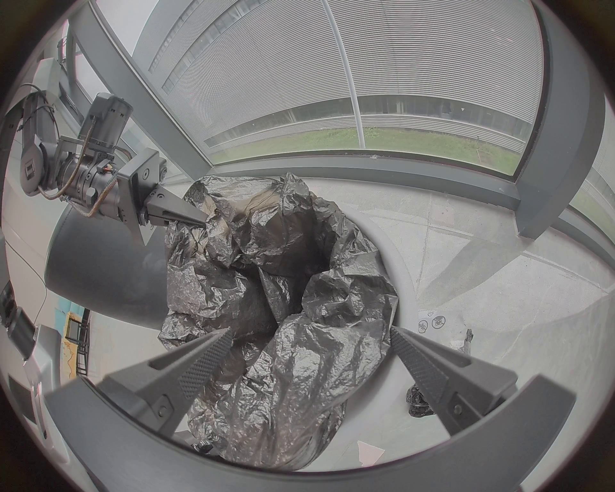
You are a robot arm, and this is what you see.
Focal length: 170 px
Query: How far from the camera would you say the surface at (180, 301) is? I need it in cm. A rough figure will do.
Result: 13 cm
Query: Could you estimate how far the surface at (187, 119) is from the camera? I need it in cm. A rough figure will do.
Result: 57 cm
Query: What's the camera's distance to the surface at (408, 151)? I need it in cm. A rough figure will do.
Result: 39 cm
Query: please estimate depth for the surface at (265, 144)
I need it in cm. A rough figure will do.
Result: 59 cm
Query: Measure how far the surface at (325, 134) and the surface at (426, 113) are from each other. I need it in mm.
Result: 299 mm
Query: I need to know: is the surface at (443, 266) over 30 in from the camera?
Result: no
